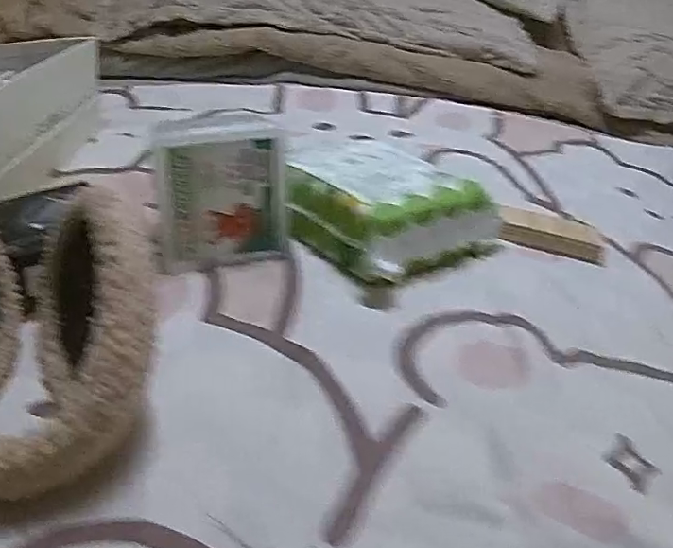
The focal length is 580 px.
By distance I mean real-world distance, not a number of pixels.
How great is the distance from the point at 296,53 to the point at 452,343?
0.615 m

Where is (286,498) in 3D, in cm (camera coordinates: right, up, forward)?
(-2.0, -9.0, 22.2)

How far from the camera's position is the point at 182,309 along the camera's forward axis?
344 mm

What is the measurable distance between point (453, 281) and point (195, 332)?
6.77 inches

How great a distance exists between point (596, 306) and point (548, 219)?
0.338ft

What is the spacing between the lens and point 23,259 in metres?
0.320

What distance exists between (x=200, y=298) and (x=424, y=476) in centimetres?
18.5

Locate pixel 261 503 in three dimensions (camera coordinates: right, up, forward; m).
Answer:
(-0.030, -0.091, 0.218)

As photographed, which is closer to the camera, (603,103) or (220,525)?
(220,525)

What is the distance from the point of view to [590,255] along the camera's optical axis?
1.426 ft

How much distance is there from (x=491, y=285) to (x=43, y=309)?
0.279m

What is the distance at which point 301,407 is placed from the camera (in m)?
0.271

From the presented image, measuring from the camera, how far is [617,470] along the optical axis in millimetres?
246

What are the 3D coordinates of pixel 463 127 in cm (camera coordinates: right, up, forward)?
(15.0, 18.2, 67.7)

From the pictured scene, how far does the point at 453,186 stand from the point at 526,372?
0.145 m

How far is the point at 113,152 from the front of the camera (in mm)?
569

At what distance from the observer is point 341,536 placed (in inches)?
8.16

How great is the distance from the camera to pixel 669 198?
1.948 ft

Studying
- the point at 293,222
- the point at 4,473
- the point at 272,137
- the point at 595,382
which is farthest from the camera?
the point at 293,222

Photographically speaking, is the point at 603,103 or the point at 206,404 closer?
the point at 206,404

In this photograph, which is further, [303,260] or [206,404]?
[303,260]

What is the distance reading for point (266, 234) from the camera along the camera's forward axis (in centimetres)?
39.8

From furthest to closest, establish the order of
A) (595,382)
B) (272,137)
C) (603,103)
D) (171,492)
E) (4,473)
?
(603,103), (272,137), (595,382), (171,492), (4,473)
